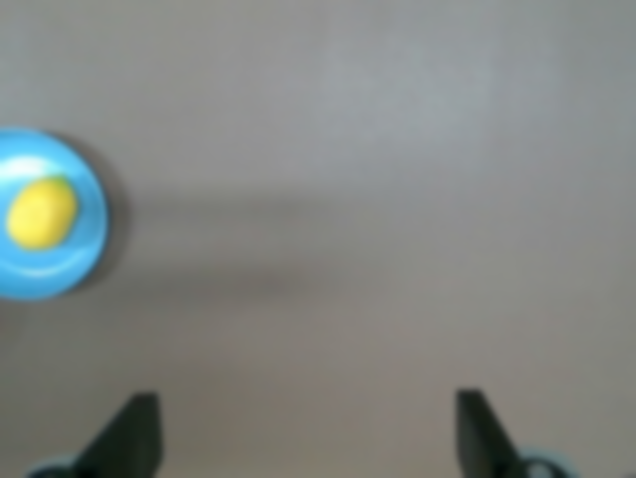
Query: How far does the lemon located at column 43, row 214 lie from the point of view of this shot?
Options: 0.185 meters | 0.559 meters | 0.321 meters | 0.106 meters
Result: 0.559 meters
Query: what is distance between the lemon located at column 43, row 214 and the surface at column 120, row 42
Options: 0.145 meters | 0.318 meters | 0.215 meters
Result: 0.215 meters
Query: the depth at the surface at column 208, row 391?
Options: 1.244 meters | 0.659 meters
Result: 0.659 meters
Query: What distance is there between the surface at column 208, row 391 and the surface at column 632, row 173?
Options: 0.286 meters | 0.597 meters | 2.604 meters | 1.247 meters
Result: 0.597 meters
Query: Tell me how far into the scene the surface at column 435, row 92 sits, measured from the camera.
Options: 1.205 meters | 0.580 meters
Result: 0.580 meters
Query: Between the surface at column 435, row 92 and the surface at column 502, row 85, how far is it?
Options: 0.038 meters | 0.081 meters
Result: 0.081 meters
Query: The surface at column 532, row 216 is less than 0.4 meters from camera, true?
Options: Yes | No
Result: No
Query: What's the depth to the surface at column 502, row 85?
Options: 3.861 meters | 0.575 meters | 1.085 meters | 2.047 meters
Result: 0.575 meters
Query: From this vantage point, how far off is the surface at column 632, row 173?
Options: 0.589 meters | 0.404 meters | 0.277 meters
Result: 0.589 meters
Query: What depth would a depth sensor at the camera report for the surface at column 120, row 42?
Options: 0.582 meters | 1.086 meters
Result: 0.582 meters
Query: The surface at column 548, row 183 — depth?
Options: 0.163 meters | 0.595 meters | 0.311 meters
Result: 0.595 meters
